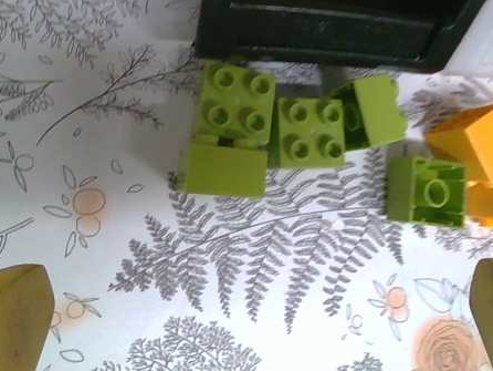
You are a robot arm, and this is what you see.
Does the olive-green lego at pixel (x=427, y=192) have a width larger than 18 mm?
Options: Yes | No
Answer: Yes
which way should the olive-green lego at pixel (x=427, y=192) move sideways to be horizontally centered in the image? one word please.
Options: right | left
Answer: left
